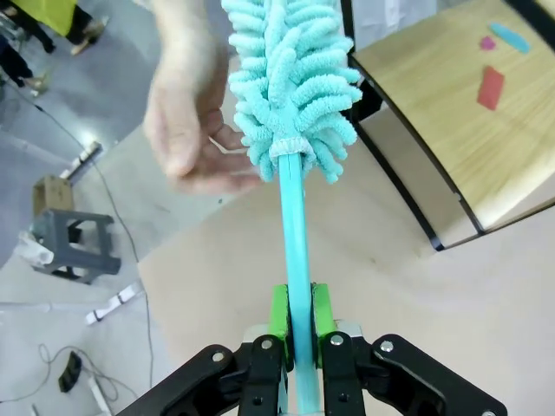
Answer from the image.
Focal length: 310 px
Question: How far off is the teal duster located at 290,78 from whoever took this picture in inches? Answer in a sentence.
Answer: The depth is 4.9 inches.

Question: Can you tell if pixel 401,104 is closer to the camera than pixel 178,262? Write 1 for yes and 0 for no.
Answer: 1

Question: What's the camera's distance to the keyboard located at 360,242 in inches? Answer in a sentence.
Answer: I don't see a keyboard.

Question: What's the range from the camera to pixel 374,62 in inches? Tell me briefly.
Answer: Estimated at 10.4 inches.

